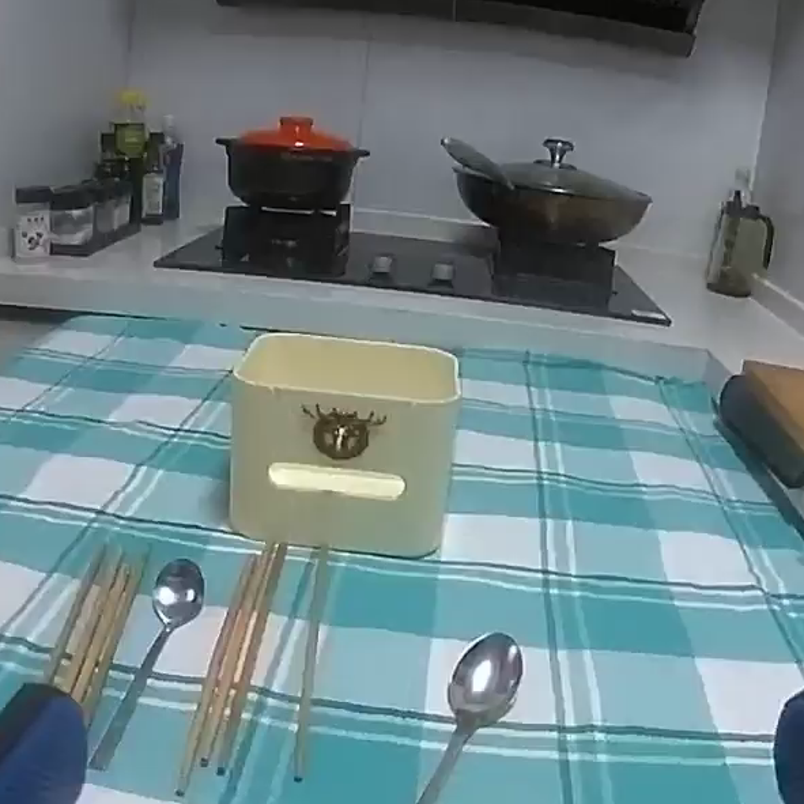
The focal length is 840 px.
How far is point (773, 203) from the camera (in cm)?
139.8
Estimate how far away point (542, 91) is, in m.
1.471
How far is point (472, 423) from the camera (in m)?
0.863
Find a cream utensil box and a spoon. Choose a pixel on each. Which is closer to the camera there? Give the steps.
Cream utensil box: pixel (339, 429), depth ≈ 57.0 cm
Spoon: pixel (482, 687), depth ≈ 46.1 cm
Comparison: 46.1 < 57.0
Closer: spoon
